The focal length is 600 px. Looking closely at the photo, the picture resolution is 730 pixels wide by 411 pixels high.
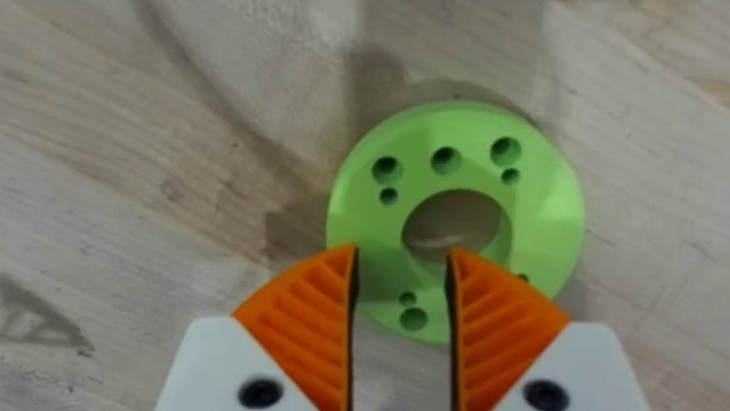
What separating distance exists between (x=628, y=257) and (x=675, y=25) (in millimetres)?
82

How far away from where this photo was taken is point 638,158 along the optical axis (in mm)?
201

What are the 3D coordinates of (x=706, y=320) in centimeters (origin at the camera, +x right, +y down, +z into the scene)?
(13.4, 4.5, 22.8)

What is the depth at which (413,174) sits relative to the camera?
0.647ft

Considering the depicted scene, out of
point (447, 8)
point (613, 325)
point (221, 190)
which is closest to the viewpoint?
point (447, 8)

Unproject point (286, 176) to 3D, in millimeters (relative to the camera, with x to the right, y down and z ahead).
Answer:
(-27, -10, 204)

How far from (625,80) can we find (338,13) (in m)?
0.09

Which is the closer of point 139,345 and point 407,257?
point 407,257

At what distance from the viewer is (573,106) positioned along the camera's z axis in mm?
194

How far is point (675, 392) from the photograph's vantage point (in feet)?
0.79

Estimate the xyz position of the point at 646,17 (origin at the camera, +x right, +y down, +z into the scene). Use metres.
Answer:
(0.087, -0.058, 0.183)

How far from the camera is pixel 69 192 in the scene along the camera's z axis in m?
0.21

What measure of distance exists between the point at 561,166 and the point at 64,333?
0.20 metres

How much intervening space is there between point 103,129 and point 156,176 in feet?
0.07

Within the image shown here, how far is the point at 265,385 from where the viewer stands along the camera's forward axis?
0.440 feet

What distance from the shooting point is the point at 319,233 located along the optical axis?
0.700 ft

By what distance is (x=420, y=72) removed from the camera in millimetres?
190

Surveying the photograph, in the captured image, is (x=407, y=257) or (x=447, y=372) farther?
(x=447, y=372)

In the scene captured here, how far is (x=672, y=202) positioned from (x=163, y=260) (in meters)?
0.18

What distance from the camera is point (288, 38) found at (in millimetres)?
186

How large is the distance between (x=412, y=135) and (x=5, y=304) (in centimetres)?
16.7

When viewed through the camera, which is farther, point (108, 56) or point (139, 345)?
point (139, 345)

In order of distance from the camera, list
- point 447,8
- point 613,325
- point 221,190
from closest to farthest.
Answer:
point 447,8 → point 221,190 → point 613,325
